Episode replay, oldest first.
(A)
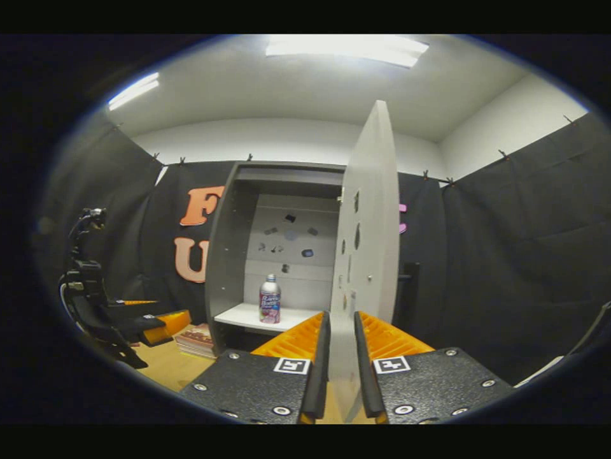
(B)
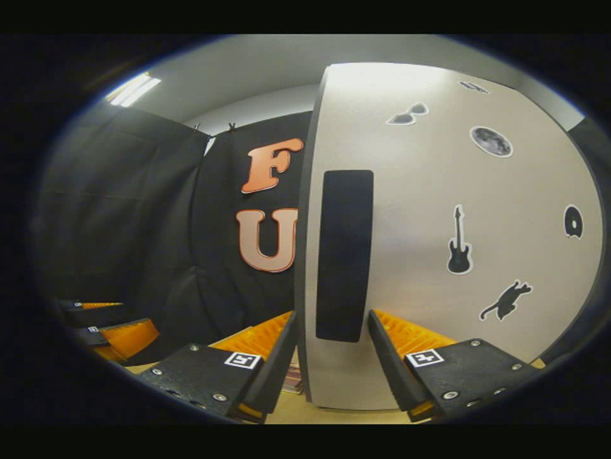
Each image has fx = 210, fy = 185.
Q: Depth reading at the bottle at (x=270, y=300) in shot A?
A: The bottle at (x=270, y=300) in shot A sits about 568 millimetres away.
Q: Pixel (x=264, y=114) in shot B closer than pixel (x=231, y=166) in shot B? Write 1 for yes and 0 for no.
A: 0
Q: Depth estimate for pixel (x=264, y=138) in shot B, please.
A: I'd estimate 1007 millimetres.
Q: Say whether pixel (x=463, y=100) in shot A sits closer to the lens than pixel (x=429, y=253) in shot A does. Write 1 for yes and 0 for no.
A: 0
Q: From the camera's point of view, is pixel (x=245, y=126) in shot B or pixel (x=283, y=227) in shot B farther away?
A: Looks like pixel (x=245, y=126) in shot B.
